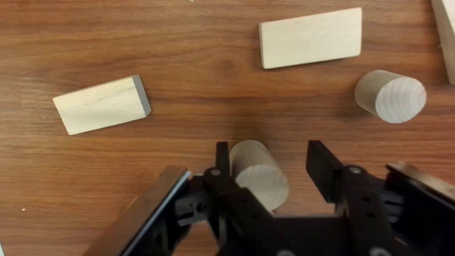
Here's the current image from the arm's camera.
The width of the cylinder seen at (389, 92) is 1.1 inches.
